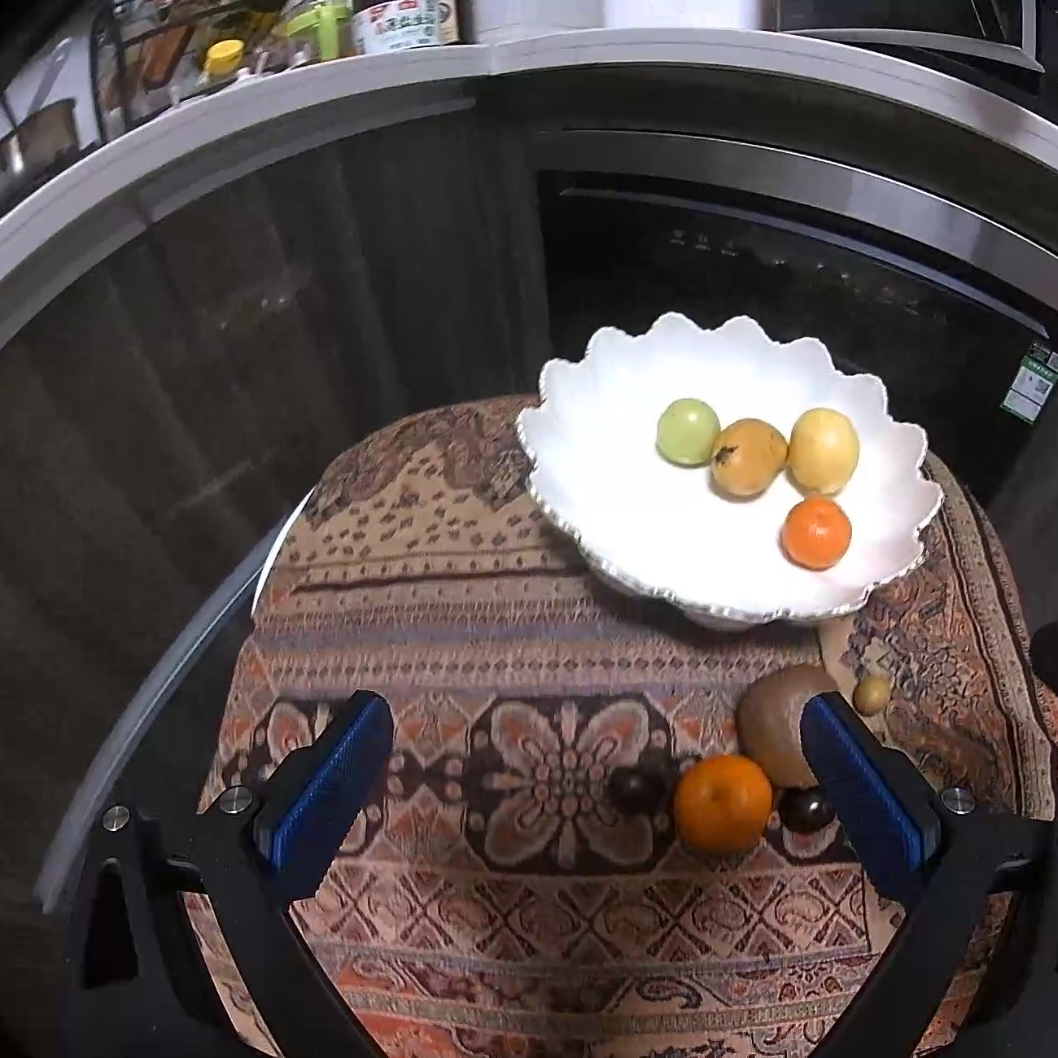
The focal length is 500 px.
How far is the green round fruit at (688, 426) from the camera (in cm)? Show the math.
Physical size ~ 5.0 cm
Opposite edges: (674, 463), (699, 400)
Size in the image = sqrt((699 - 674)**2 + (463 - 400)**2) = 68 px
Distance = focal length * physical size / size in the image = 500 * 5.0 / 68 = 36.8 cm
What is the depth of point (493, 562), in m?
0.330
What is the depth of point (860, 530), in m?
0.312
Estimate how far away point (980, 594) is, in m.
0.295
